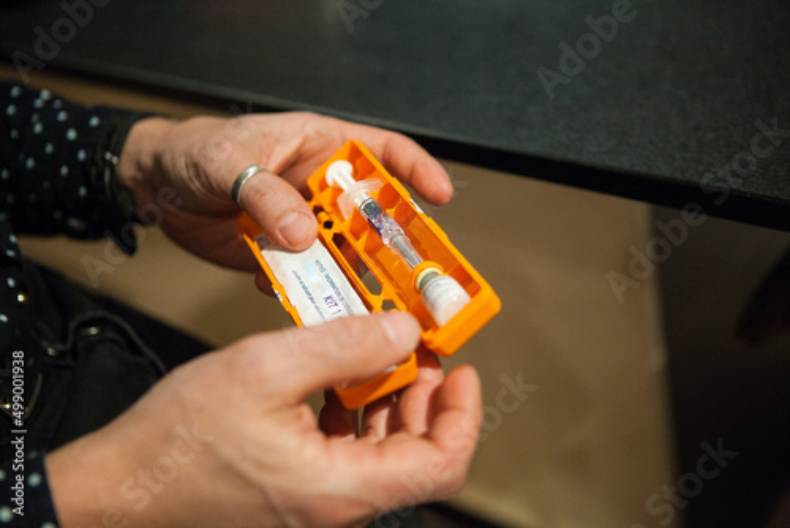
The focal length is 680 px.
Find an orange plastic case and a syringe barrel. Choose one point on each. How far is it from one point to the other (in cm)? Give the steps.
Orange plastic case: pixel (387, 267), depth ≈ 31.6 cm
Syringe barrel: pixel (389, 231), depth ≈ 31.4 cm
Difference in the image plane ≈ 1.7 cm
Depth difference = 31.6 - 31.4 = 0.2 cm
Total distance = sqrt(difference in the image plane^2 + depth difference^2) = sqrt(1.7^2 + 0.2^2) = 1.7 cm
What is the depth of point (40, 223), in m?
0.406
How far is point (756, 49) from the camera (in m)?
0.374
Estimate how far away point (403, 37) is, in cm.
42.6
